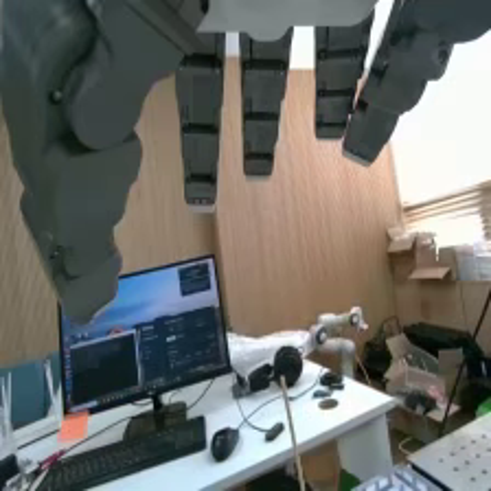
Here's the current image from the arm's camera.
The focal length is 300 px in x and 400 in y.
### If this photo were printed and then turned round through a full circle, which side would the monitor be on, right or left?
A. left
B. right
A

### Would the monitor appear on the left or right if this photo were shown mirrored?
A. left
B. right
B

